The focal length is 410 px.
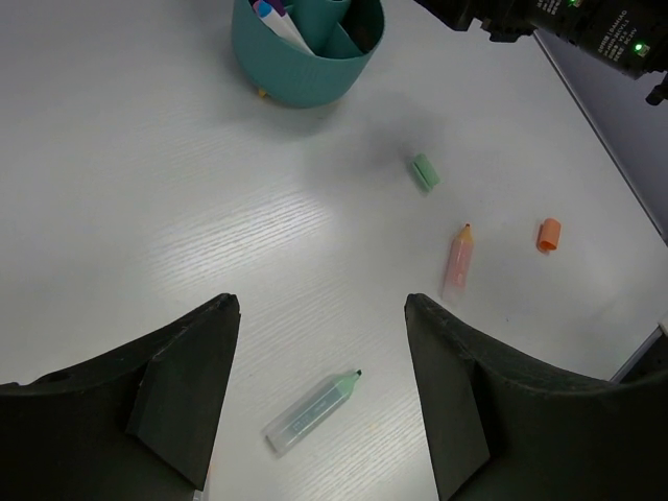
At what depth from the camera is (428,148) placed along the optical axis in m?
0.51

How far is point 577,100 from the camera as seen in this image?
66.7 centimetres

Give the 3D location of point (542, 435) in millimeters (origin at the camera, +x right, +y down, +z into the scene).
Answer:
(27, 24, 54)

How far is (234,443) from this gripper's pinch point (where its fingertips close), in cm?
24.8

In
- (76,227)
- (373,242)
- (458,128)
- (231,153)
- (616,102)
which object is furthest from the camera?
(616,102)

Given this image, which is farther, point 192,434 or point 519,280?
point 519,280

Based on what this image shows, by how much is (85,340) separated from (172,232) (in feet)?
0.37

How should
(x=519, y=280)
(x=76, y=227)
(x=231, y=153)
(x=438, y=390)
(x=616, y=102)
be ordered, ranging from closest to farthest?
(x=438, y=390) < (x=76, y=227) < (x=231, y=153) < (x=519, y=280) < (x=616, y=102)

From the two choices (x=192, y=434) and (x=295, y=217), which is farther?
(x=295, y=217)

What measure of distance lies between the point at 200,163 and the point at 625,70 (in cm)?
36.0

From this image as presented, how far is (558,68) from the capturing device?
0.67 meters

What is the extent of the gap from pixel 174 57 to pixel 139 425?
439 mm

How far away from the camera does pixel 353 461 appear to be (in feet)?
1.21

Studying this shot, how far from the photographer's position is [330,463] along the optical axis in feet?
1.19

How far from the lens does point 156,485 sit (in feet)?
0.28

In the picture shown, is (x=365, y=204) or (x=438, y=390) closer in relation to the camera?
(x=438, y=390)

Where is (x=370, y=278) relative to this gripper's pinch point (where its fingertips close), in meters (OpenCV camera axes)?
(0.041, 0.007, 0.282)

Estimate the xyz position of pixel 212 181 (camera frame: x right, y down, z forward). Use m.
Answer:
(-0.122, -0.073, 0.397)

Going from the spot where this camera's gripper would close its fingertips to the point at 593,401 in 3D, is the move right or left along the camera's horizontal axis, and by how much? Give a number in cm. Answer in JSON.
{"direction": "right", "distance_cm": 3.3}

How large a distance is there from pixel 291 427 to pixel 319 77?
0.33m

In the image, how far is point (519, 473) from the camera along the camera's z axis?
0.06 meters

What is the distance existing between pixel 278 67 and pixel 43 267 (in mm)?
268

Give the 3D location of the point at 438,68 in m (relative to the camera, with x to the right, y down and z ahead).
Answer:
(0.142, -0.262, 0.566)

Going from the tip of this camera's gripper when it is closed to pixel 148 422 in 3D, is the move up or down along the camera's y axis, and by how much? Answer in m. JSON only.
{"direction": "down", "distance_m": 0.017}

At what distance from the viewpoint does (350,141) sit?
1.550 feet

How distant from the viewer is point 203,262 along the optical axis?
1.219 ft

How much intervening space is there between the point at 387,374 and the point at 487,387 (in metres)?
0.35
